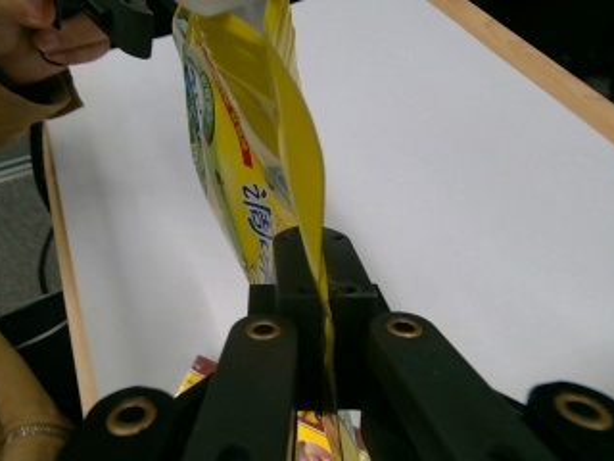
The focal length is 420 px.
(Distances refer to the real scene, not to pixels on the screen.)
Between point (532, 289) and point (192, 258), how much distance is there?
26.8 cm

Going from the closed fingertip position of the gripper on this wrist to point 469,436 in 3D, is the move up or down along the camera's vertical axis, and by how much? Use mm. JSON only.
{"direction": "down", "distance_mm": 17}

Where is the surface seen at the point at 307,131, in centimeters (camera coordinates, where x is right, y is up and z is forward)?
(0.0, 1.9, 7.9)

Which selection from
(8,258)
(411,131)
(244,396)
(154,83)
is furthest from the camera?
(8,258)

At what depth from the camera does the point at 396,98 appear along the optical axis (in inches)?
18.00

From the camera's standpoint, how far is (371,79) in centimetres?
47.4

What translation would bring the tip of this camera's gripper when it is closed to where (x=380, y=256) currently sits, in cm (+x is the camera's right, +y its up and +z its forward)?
(6.0, -1.5, 23.4)

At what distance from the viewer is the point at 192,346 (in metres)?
0.298

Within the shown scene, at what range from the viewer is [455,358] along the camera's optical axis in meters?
0.064

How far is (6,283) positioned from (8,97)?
3.269 feet

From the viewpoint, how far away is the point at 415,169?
40.0cm

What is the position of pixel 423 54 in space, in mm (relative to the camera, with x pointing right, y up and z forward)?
(136, 207, 502)

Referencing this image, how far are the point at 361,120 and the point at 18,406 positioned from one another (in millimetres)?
390

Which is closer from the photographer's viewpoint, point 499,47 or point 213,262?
point 213,262

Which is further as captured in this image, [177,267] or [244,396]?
[177,267]

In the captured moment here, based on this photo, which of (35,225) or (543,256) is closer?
(543,256)

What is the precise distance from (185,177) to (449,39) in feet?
1.204

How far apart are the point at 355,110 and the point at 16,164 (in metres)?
1.284

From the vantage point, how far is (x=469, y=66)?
0.492 metres

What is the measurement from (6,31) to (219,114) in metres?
0.220

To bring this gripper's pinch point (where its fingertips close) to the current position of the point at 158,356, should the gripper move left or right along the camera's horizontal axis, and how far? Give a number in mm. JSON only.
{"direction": "left", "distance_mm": 107}

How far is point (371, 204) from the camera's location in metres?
0.376

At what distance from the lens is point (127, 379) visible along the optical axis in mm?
283

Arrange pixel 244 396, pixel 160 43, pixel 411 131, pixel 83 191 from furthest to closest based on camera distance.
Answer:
pixel 160 43, pixel 411 131, pixel 83 191, pixel 244 396

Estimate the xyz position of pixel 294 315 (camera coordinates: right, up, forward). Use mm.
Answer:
(-2, -16, 78)

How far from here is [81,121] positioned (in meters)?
0.425

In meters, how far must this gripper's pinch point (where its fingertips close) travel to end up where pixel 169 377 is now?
0.219
